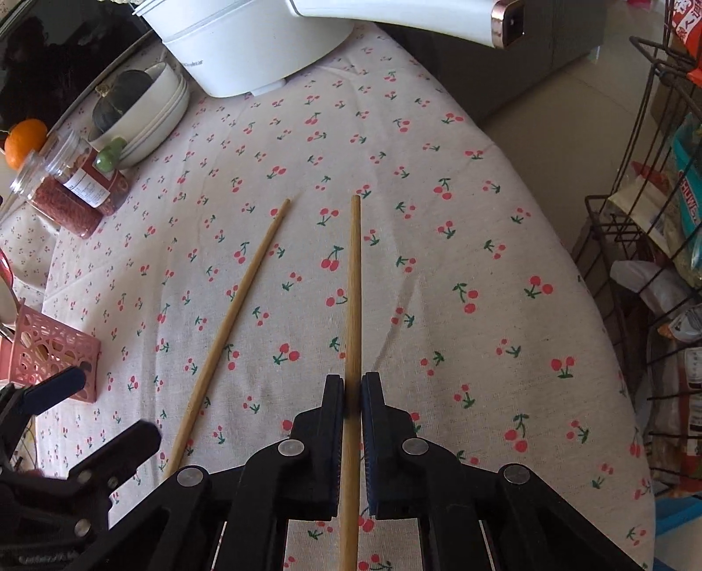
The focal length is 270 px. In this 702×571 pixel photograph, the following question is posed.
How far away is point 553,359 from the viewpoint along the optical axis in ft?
0.469

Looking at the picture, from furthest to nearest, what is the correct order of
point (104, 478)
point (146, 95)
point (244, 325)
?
point (146, 95) → point (244, 325) → point (104, 478)

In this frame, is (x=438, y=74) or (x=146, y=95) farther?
(x=438, y=74)

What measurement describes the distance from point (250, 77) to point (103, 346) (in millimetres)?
323

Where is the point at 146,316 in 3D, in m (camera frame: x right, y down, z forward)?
(-0.181, 0.018, 0.244)

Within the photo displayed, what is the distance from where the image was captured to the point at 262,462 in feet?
0.236

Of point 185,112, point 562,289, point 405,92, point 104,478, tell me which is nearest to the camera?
point 104,478

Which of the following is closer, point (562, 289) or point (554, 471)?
point (554, 471)

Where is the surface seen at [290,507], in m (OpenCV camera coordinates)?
(-0.015, 0.052, 0.067)

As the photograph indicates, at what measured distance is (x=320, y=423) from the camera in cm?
9.2

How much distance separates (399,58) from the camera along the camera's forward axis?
0.275 meters

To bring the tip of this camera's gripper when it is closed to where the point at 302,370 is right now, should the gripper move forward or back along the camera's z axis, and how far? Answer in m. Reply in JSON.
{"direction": "forward", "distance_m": 0.057}

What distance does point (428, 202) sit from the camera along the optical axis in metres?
0.203

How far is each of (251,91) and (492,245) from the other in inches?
12.52

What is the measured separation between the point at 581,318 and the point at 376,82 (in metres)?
0.271

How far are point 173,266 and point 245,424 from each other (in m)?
0.157

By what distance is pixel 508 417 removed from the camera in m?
0.140

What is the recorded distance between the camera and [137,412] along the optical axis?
0.691ft

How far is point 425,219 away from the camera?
0.199 m

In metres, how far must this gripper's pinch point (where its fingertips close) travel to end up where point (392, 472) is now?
0.057

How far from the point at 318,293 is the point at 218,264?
94mm

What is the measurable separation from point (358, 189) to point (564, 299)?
6.06 inches

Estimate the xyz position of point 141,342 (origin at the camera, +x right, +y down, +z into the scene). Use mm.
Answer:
(-181, 40, 234)

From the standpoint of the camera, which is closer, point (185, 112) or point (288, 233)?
point (288, 233)

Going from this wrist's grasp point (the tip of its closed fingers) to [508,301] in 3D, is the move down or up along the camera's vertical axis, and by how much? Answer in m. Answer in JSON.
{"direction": "up", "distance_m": 0.033}

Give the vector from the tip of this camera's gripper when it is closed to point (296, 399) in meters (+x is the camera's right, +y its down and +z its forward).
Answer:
(-0.034, 0.024, 0.051)

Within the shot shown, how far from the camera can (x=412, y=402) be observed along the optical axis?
16.0cm
